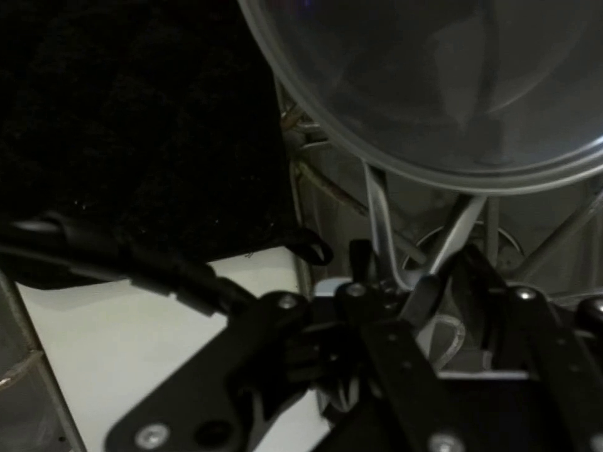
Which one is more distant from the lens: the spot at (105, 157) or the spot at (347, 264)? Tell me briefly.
Looks like the spot at (347, 264).

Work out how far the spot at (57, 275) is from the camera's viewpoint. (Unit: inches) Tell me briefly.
Approximately 10.9 inches.

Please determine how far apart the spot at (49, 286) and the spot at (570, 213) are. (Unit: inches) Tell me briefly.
roughly 12.6 inches

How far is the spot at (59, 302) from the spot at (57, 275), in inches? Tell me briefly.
Somewhere around 1.1 inches.

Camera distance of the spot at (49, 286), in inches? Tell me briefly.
Estimated at 11.0 inches.

